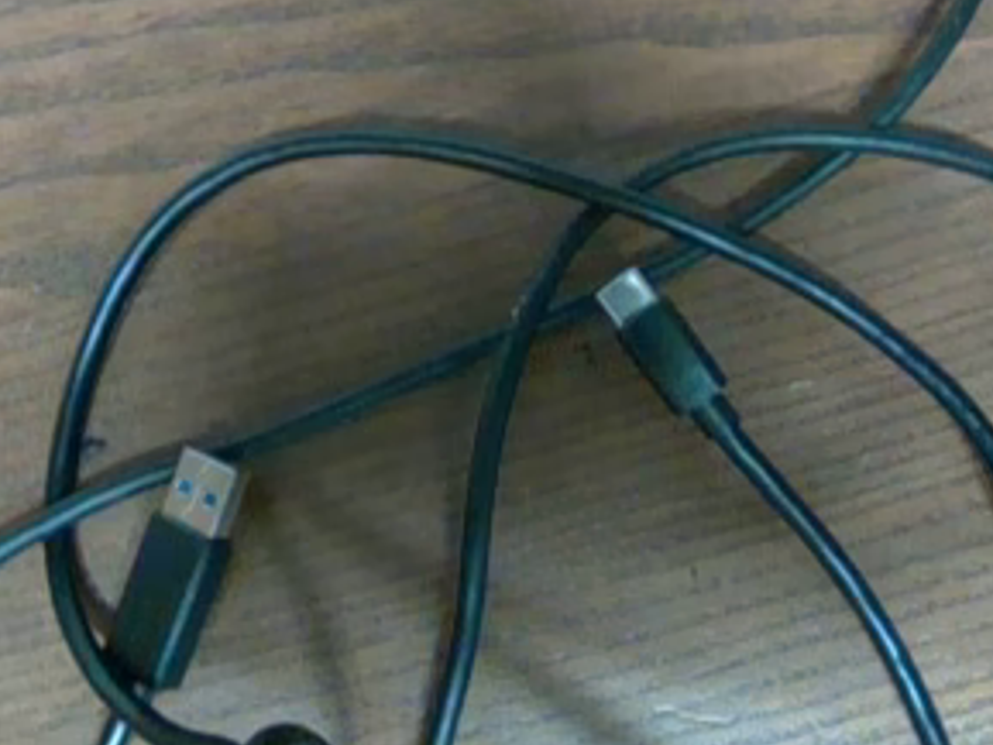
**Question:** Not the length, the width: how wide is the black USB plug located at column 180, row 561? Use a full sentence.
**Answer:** The real-world width of the black USB plug located at column 180, row 561 is close to 0.015 m.

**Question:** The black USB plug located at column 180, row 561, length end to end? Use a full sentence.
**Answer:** The actual length of the black USB plug located at column 180, row 561 is close to 0.039 m.

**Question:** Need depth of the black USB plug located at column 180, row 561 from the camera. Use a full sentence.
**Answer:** The black USB plug located at column 180, row 561 appears at a camera distance of 0.183 m.

